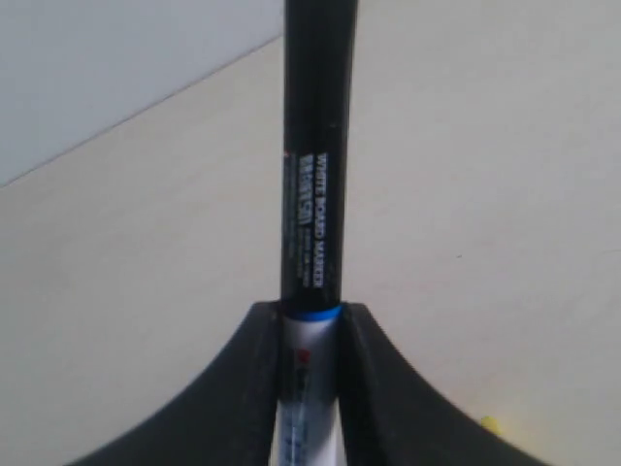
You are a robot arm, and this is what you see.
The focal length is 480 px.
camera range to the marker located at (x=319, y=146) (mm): 94
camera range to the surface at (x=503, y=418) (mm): 375
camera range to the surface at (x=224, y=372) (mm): 83
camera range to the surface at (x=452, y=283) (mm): 405
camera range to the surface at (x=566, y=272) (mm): 384
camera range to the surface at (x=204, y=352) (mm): 451
